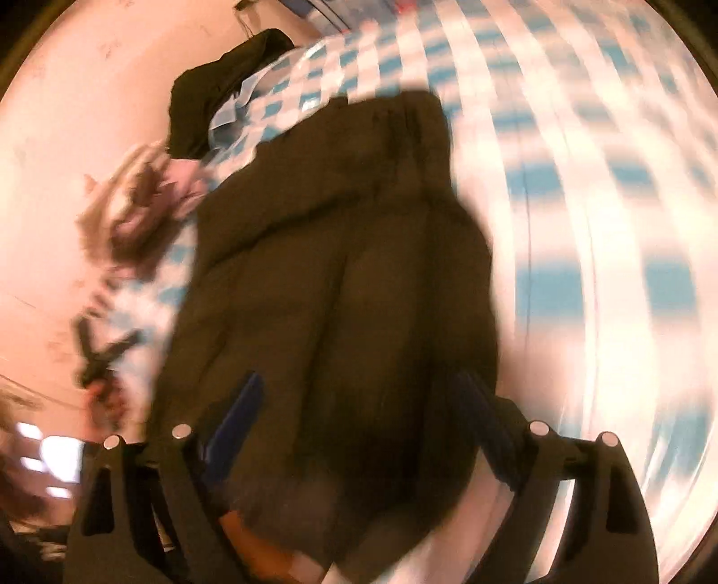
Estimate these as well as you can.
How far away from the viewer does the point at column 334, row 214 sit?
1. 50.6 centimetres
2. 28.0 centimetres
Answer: 2
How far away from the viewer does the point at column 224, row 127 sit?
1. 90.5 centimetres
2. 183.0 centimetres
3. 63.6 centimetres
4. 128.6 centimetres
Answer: 3
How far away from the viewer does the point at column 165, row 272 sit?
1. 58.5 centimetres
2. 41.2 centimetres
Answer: 1
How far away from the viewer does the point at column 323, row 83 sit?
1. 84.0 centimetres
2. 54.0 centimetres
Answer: 2
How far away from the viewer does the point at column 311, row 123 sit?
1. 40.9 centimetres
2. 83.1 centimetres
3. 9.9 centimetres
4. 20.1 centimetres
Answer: 1
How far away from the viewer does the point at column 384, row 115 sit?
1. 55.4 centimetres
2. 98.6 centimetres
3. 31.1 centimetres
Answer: 3
